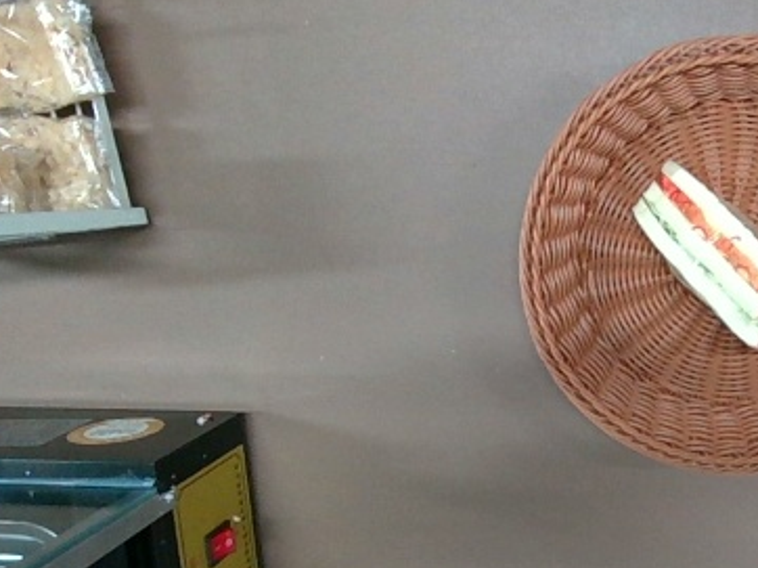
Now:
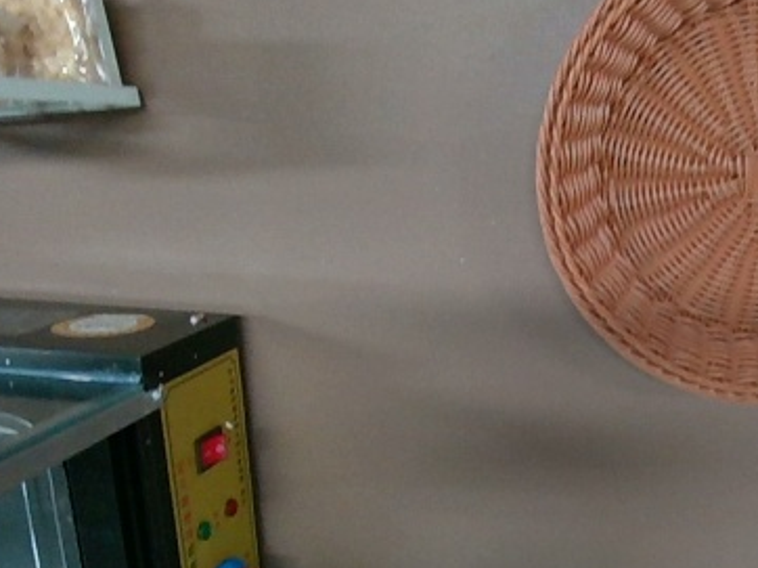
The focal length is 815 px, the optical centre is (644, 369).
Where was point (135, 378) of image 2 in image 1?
[149, 482]
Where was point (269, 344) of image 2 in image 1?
[272, 439]
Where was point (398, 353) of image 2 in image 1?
[396, 440]
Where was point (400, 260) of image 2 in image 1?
[395, 354]
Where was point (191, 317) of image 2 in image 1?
[198, 417]
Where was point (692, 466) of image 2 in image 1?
[680, 534]
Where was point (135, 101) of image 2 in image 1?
[142, 220]
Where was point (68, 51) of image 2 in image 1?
[82, 181]
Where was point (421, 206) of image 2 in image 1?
[413, 303]
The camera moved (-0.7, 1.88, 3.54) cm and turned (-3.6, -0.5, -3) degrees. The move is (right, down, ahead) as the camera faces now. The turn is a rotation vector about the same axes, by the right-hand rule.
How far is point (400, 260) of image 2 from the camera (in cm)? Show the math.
Same point in image 1: (395, 354)
Lens distortion: small
Corrected for the turn = (395, 354) rotated by (3.6, 0.5, 3) degrees = (404, 290)
Parallax in y = 290 - 260 = 30 px
Pixels from centre = 290 - 369 = -79 px
Depth = (focal length · move down - pixels from centre · move ahead) / parallax = (815 · 1.88 - (-79) · 3.54) / 30 = (1532.2 - (-279.66)) / 30 = 1811.86 / 30 = 60.4 cm
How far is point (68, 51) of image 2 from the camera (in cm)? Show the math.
Same point in image 1: (82, 181)
Lens distortion: small
Corrected for the turn = (82, 181) rotated by (3.6, 0.5, 3) degrees = (95, 98)
Parallax in y = 98 - 51 = 47 px
Pixels from centre = 98 - 369 = -271 px
Depth = (focal length · move down - pixels from centre · move ahead) / parallax = (815 · 1.88 - (-271) · 3.54) / 47 = (1532.2 - (-959.34)) / 47 = 2491.54 / 47 = 53.0 cm
